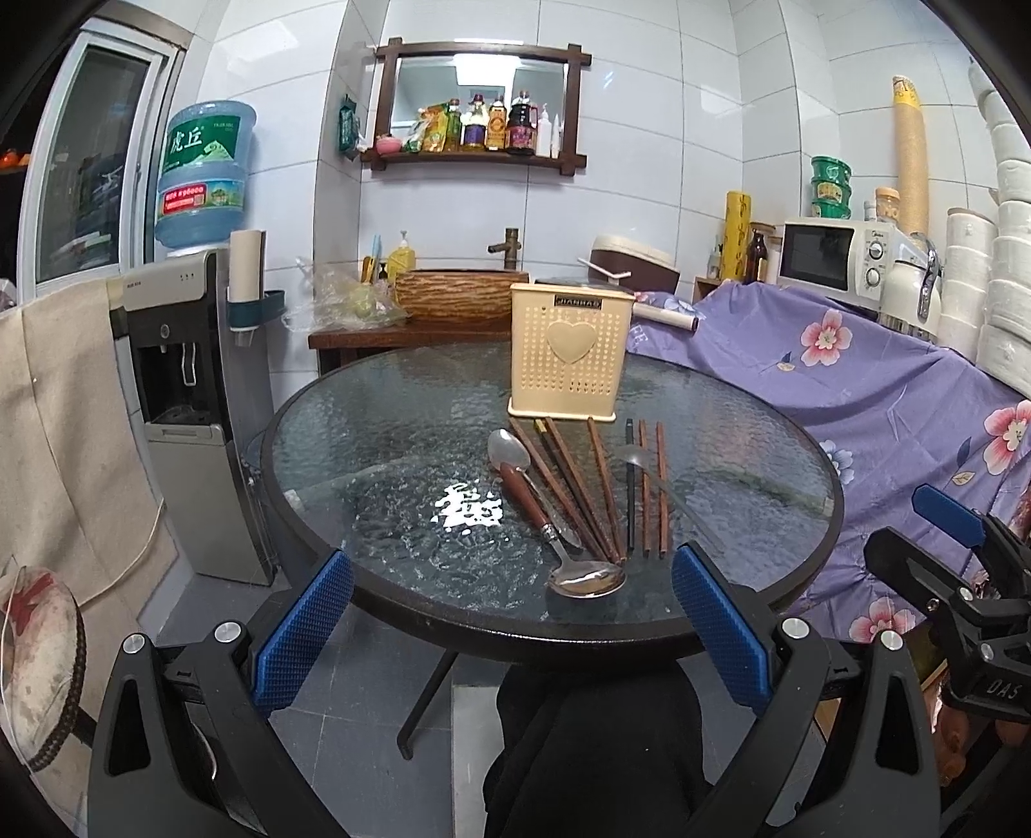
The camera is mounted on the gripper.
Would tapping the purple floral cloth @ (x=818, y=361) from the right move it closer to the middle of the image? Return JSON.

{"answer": "yes"}

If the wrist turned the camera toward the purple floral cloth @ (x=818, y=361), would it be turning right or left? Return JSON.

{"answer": "right"}

